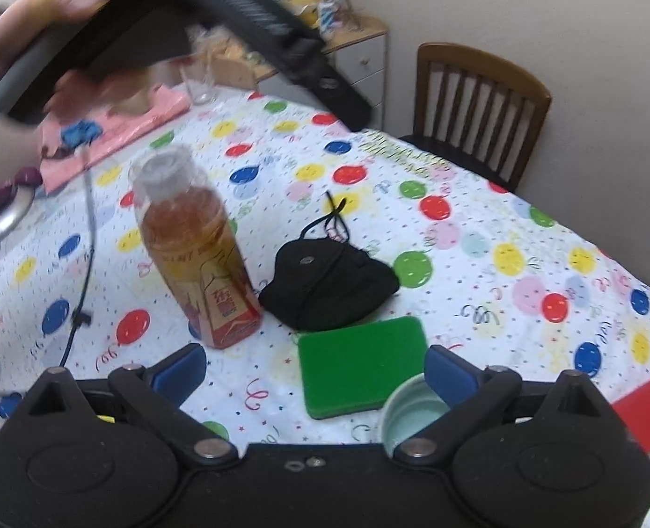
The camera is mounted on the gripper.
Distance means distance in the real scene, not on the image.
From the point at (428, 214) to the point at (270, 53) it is 0.333 metres.
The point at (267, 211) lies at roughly 0.433 metres from the camera.
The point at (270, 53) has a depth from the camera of 0.121 metres.
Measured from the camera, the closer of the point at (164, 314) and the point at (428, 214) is the point at (164, 314).
